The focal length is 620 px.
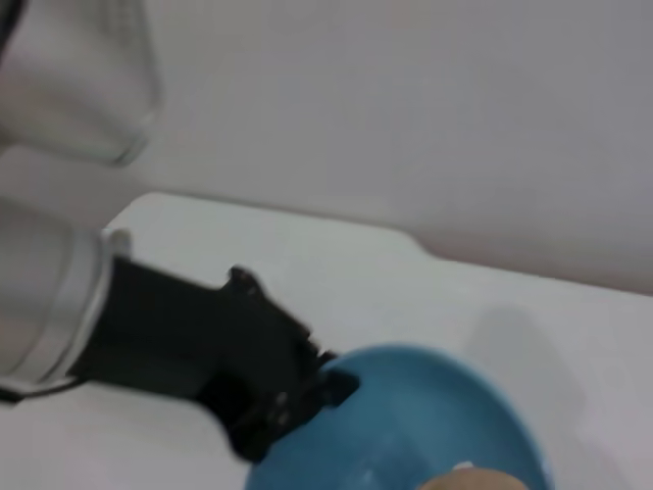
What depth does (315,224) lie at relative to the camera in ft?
1.98

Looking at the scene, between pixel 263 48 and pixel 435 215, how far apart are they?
195 mm

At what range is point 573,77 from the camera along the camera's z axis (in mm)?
377

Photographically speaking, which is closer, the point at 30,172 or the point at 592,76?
the point at 592,76

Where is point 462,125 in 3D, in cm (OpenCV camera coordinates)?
(9.2, -8.7, 44.3)

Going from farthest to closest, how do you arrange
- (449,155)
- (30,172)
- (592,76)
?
1. (30,172)
2. (449,155)
3. (592,76)

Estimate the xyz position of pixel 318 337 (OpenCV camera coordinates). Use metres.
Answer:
(-0.012, 0.073, 0.492)

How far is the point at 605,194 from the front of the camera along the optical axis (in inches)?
16.84

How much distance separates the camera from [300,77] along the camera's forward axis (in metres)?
0.48

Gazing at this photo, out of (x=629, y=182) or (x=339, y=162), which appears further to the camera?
(x=339, y=162)

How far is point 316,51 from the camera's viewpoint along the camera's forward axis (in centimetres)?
45.8

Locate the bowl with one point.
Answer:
(408, 430)

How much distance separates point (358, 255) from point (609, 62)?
263 millimetres

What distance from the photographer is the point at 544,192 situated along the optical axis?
0.45m

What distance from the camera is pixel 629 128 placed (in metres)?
0.38

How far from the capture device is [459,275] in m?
0.50

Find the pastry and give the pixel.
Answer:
(469, 480)

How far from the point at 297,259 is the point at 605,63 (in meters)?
0.31

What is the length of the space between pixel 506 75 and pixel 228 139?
0.922ft
